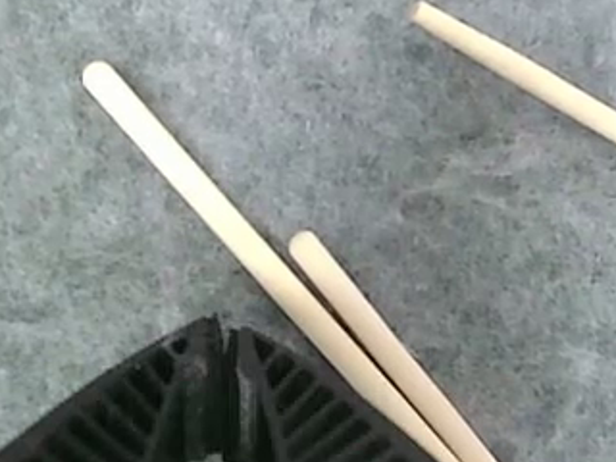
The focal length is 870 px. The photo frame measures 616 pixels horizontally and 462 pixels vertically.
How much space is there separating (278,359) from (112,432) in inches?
1.03

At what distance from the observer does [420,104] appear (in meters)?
0.173

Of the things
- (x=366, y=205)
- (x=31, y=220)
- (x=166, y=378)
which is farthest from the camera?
(x=366, y=205)

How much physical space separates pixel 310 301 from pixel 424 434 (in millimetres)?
33

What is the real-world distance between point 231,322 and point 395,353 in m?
0.031

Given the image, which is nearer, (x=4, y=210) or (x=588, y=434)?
(x=4, y=210)

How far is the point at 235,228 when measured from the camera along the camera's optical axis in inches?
6.00

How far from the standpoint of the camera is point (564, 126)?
18.4 cm

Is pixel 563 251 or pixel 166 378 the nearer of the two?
pixel 166 378

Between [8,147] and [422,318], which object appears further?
[422,318]

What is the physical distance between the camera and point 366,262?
0.536 feet

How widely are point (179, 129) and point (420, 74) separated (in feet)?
0.168

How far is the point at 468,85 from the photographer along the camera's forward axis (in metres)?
0.177

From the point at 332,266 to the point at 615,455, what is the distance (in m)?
0.072

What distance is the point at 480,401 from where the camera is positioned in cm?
16.8

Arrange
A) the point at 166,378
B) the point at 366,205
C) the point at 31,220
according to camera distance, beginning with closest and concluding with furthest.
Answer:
the point at 166,378 → the point at 31,220 → the point at 366,205

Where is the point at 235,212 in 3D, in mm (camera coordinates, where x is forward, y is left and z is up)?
(153, 13, 3)

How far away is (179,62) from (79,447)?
0.080 m

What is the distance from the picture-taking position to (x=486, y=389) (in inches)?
6.63

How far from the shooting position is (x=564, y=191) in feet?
0.595

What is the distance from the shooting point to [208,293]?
0.152m

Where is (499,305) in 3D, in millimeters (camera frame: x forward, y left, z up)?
(172, -38, -15)

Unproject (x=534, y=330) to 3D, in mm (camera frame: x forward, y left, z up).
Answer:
(174, -45, -20)
